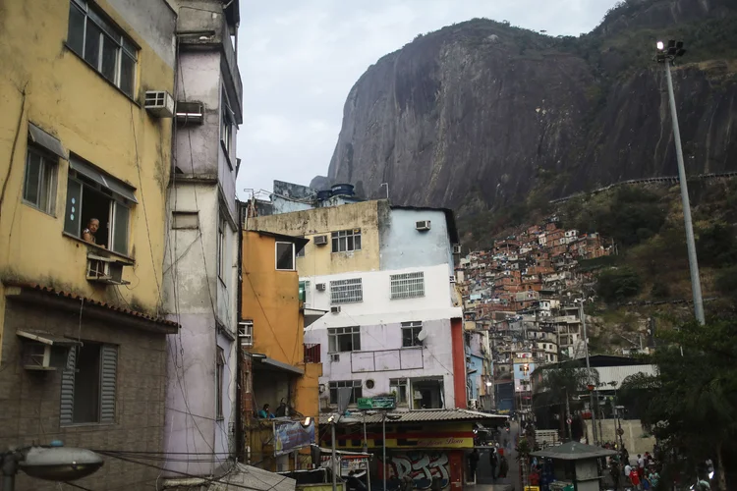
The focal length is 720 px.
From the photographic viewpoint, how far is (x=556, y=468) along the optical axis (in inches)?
903

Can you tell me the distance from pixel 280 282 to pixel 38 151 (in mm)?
14705

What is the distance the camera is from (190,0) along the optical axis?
12.8 m

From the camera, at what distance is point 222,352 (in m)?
13.2

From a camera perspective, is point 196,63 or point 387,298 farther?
point 387,298

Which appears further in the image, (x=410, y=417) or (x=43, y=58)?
(x=410, y=417)

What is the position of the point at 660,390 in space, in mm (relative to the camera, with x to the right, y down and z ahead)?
(6048, 2998, 14883)

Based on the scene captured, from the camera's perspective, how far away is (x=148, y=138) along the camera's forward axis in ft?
36.6

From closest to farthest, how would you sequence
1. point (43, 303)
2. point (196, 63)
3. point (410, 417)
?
point (43, 303)
point (196, 63)
point (410, 417)

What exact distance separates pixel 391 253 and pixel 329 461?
43.8 ft

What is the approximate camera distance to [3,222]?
7520mm

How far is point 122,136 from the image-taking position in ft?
33.9

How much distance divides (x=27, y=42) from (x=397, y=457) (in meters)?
25.2

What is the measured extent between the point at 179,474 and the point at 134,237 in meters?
3.68

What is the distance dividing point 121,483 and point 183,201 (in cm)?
470

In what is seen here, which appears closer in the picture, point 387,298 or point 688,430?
point 688,430

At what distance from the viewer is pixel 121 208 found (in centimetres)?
1039

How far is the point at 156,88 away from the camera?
37.7ft

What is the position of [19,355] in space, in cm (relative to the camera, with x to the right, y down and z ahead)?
(-366, 116, 754)

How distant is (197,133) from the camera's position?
41.1 feet

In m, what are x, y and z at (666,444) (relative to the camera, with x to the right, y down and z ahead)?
(6.20, 4.14, 14.96)

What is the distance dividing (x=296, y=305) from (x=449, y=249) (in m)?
11.9

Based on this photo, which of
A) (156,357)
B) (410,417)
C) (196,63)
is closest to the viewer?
(156,357)
